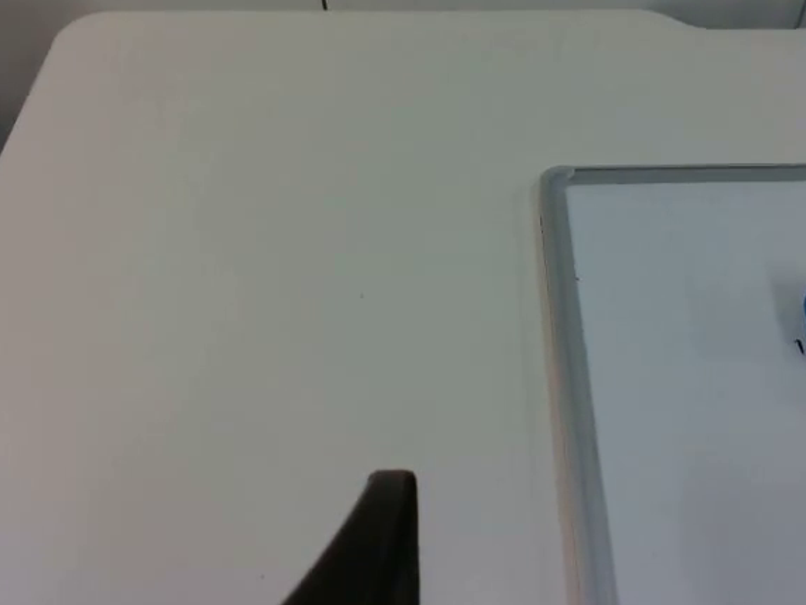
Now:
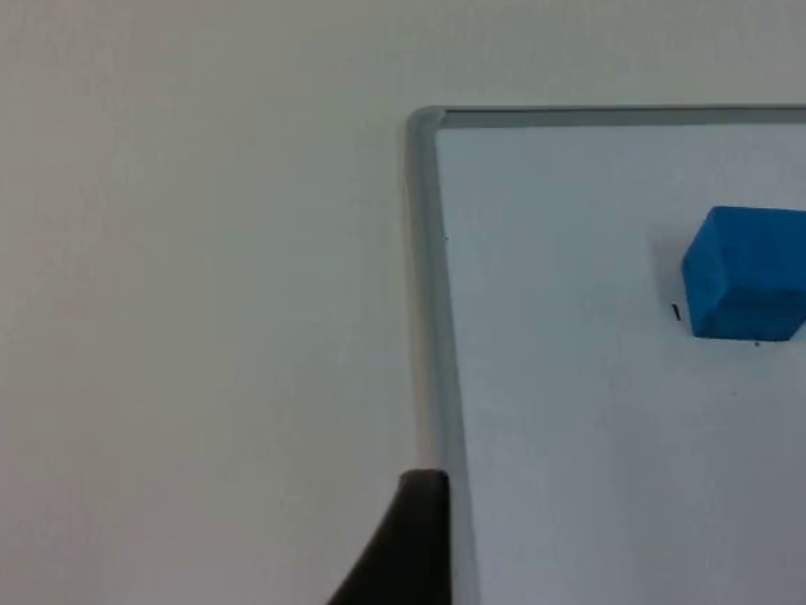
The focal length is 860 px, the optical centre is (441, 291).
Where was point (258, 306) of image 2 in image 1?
[410, 334]
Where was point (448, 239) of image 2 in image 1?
[578, 280]
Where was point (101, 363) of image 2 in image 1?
[280, 379]
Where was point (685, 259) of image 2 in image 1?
out of view
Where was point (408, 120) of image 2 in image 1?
[541, 178]
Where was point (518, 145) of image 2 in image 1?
[642, 199]
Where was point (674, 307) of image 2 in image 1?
[798, 342]
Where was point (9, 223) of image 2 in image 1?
[206, 264]
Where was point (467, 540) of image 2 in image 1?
[601, 542]
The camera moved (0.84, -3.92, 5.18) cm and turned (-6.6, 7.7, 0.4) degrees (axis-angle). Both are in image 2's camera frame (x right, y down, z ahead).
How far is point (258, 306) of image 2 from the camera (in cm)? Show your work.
Same point in image 1: (410, 334)
Lens distortion: small
Without the rotation = (410, 334) rotated by (6.6, -7.7, -0.4) degrees = (293, 235)
Shift in y = 235 − 306 = -71 px
Pixels from centre = 235 − 291 = -56 px
Depth = (focal length × move down − pixels from centre × move ahead) / shift = (860 × (-3.92) − (-56) × 5.18) / (-71) = (-3371.2 − (-290.08)) / (-71) = -3081.12 / (-71) = 43.4 cm
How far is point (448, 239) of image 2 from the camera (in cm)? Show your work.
Same point in image 1: (578, 280)
Lens distortion: small
Without the rotation = (578, 280) rotated by (6.6, -7.7, -0.4) degrees = (461, 180)
Shift in y = 180 − 239 = -59 px
Pixels from centre = 180 − 291 = -111 px
Depth = (focal length × move down − pixels from centre × move ahead) / shift = (860 × (-3.92) − (-111) × 5.18) / (-59) = (-3371.2 − (-574.98)) / (-59) = -2796.22 / (-59) = 47.4 cm
